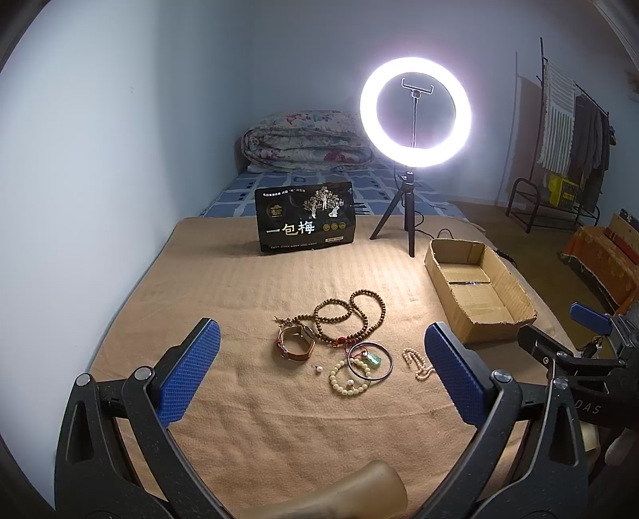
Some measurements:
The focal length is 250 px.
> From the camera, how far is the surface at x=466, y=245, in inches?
about 20.7 inches
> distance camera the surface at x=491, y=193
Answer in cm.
about 189.9 centimetres
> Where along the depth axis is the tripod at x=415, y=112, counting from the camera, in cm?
about 45.2 centimetres
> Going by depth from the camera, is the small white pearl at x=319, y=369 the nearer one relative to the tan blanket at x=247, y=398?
no
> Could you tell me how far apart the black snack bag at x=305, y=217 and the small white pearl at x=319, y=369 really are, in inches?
about 14.0 inches
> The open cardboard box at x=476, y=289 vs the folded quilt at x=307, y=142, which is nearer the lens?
the open cardboard box
